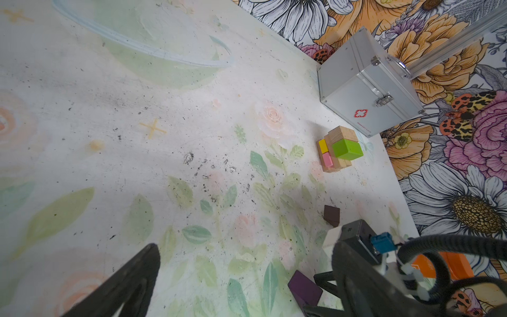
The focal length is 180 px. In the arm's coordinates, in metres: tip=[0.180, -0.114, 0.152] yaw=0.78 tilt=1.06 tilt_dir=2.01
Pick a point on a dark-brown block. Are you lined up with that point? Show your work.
Dark-brown block: pixel (331, 215)
Going straight down, the gripper lands at: (178, 257)
Offset right in the image ≈ 0.280 m
Offset up in the image ≈ 0.067 m
Image right, in the arm's axes = (cos(yaw), sin(yaw)) = (cos(0.78), sin(0.78)) = (0.711, 0.703)
Image up, in the arm's axes = (-sin(yaw), cos(yaw)) = (-0.703, 0.711)
Move = offset right × image right + offset up × image up = 0.280 × (0.711, 0.703) + 0.067 × (-0.703, 0.711) = (0.152, 0.244) m
Goal = tip + move = (0.180, -0.114) + (0.152, 0.244) = (0.332, 0.130) m
Length of the move = √(0.152² + 0.244²) = 0.287 m
Lined up (within 0.02 m)? 0.287 ≥ 0.02, so no
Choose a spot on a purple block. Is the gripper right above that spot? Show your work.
Purple block: pixel (304, 287)
Going straight down, the gripper lands at: (178, 257)
Offset right in the image ≈ 0.178 m
Offset up in the image ≈ -0.036 m
Image right, in the arm's axes = (cos(yaw), sin(yaw)) = (cos(0.78), sin(0.78)) = (0.711, 0.703)
Image up, in the arm's axes = (-sin(yaw), cos(yaw)) = (-0.703, 0.711)
Move = offset right × image right + offset up × image up = 0.178 × (0.711, 0.703) + (-0.036) × (-0.703, 0.711) = (0.152, 0.100) m
Goal = tip + move = (0.180, -0.114) + (0.152, 0.100) = (0.332, -0.014) m
Length of the move = √(0.152² + 0.100²) = 0.182 m
Lined up (within 0.02 m)? 0.182 ≥ 0.02, so no
